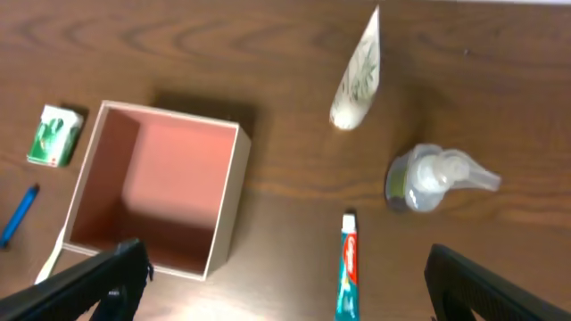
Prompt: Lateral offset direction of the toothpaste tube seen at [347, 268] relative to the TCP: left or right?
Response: Right.

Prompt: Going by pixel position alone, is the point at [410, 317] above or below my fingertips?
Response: Below.

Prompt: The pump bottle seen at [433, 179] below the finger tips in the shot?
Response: No.

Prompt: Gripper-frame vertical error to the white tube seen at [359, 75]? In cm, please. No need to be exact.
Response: 3 cm up.

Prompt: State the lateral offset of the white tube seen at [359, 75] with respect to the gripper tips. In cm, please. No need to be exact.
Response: 7 cm right.

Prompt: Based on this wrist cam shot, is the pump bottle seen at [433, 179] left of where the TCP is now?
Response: No.

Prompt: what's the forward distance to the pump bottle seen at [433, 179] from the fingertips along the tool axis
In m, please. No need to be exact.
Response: 0.18 m.

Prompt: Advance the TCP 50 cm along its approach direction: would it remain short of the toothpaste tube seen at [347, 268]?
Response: No.

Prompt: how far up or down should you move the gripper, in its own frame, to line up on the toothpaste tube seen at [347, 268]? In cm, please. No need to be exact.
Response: 23 cm down.

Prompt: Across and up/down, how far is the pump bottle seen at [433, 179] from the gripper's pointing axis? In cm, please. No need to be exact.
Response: 15 cm right, 7 cm down.

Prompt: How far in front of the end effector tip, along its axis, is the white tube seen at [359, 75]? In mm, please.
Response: 217 mm.

